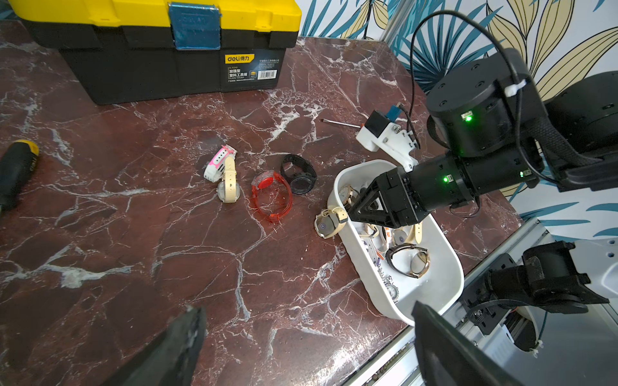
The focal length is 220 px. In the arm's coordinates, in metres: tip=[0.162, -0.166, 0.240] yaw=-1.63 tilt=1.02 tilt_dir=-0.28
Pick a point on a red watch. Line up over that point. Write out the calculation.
Red watch: pixel (272, 197)
Spot straight below the gripper: (249, 319)
Offset right in the picture ≈ 0.018 m
Offset up in the picture ≈ 0.174 m
Picture right, in the arm's axes = (cos(yaw), sin(yaw)) = (cos(-1.63), sin(-1.63)) = (-0.059, -0.998)
Picture up, in the arm's axes = (-sin(yaw), cos(yaw)) = (0.998, -0.059)
Move = offset right × picture right + offset up × picture up = 0.018 × (-0.059, -0.998) + 0.174 × (0.998, -0.059) = (0.173, -0.028) m
Goal = tip + move = (0.162, -0.166) + (0.173, -0.028) = (0.335, -0.194) m
Distance to move = √(0.173² + (-0.028)²) = 0.175 m
Lined up before moving (within 0.02 m)? 0.175 ≥ 0.02, so no
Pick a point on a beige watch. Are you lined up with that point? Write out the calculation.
Beige watch: pixel (229, 182)
Spot straight below the gripper: (249, 319)
Offset right in the picture ≈ -0.053 m
Offset up in the picture ≈ 0.154 m
Picture right, in the arm's axes = (cos(yaw), sin(yaw)) = (cos(-1.63), sin(-1.63)) = (-0.059, -0.998)
Picture up, in the arm's axes = (-sin(yaw), cos(yaw)) = (0.998, -0.059)
Move = offset right × picture right + offset up × picture up = -0.053 × (-0.059, -0.998) + 0.154 × (0.998, -0.059) = (0.157, 0.044) m
Goal = tip + move = (0.162, -0.166) + (0.157, 0.044) = (0.319, -0.122) m
Distance to move = √(0.157² + 0.044²) = 0.163 m
Lined up (within 0.02 m)? 0.163 ≥ 0.02, so no
